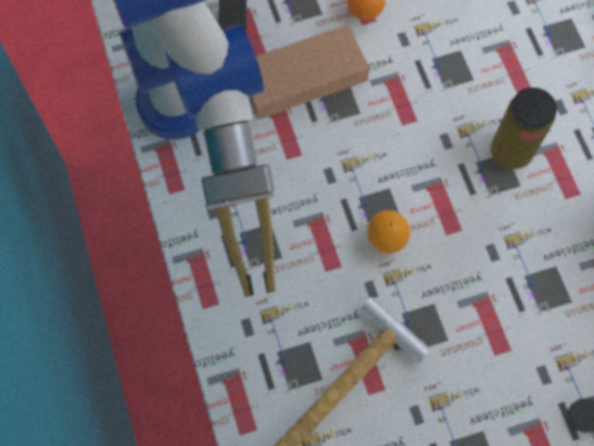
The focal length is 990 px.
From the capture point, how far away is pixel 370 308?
1418 mm

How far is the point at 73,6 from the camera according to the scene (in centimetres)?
230.4

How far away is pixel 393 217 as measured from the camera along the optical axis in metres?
1.43

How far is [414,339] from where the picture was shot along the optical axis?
1.41 m

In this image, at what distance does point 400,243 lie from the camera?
143.2 cm

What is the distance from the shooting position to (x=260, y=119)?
5.069 ft

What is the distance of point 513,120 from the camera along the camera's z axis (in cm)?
139.7

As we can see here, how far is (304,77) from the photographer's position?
59.95 inches

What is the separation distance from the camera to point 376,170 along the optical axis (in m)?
1.52
